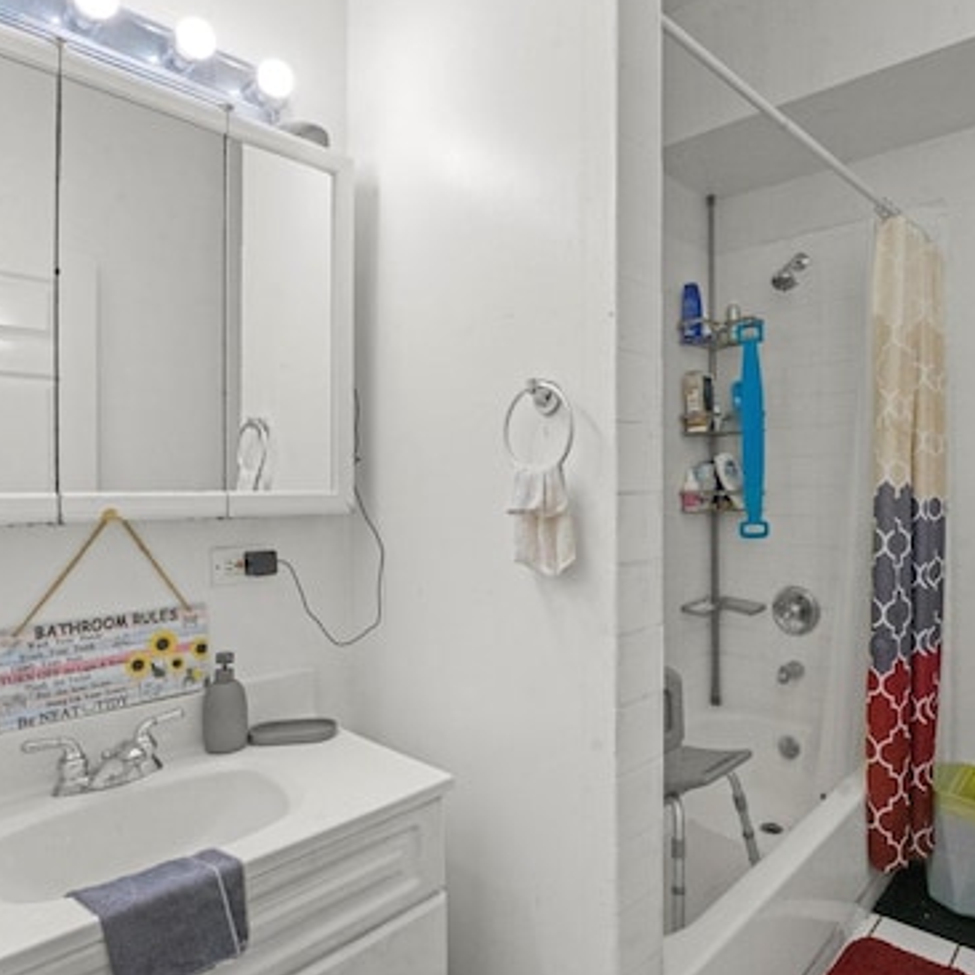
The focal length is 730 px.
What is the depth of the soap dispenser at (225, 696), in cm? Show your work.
Edge pixels: (225, 651), (225, 754)
True span ≈ 19.5 cm
Span in the image = 754 - 651 = 103 px
Distance from the camera = focal length × true span / span in the image = 730 × 19.5 / 103 = 138.2 cm
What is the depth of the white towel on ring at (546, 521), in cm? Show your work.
Edge pixels: (534, 468), (551, 578)
True span ≈ 18.3 cm
Span in the image = √((551 - 534)² + (578 - 468)²) = 111 px
Distance from the camera = focal length × true span / span in the image = 730 × 18.3 / 111 = 120.4 cm
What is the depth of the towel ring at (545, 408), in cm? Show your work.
Edge pixels: (538, 378), (538, 470)
True span ≈ 15.8 cm
Span in the image = 470 - 378 = 92 px
Distance from the camera = focal length × true span / span in the image = 730 × 15.8 / 92 = 125.4 cm
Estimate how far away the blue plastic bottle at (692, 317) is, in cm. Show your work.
Edge pixels: (693, 281), (691, 344)
True span ≈ 22.2 cm
Span in the image = √((693 - 691)² + (344 - 281)²) = 63 px
Distance from the camera = focal length × true span / span in the image = 730 × 22.2 / 63 = 257.2 cm
